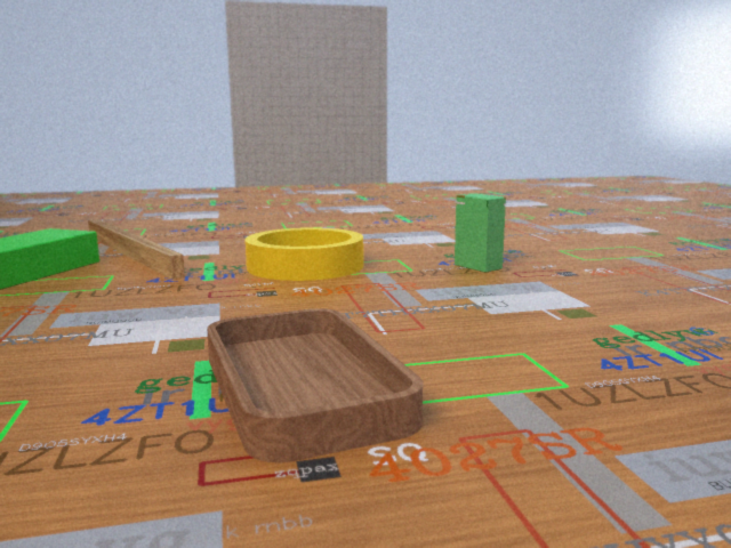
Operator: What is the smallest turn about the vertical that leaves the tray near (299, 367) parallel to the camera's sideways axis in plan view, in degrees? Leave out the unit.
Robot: 68
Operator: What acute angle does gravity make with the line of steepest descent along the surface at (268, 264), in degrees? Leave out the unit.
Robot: 0
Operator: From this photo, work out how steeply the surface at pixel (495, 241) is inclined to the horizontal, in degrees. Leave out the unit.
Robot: 90
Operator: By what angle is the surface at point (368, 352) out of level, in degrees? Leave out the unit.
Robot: 89
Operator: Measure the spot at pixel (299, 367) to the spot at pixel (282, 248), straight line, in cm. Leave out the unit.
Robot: 18.4
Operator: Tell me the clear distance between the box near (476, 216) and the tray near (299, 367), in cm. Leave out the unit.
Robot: 18.6
